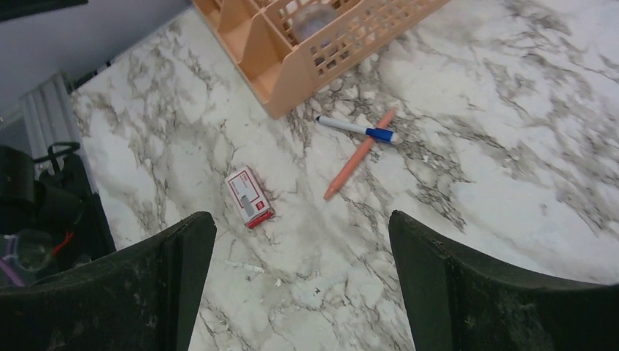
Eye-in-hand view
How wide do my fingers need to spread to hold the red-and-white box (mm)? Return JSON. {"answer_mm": 36}
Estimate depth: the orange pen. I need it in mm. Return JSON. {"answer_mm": 381}
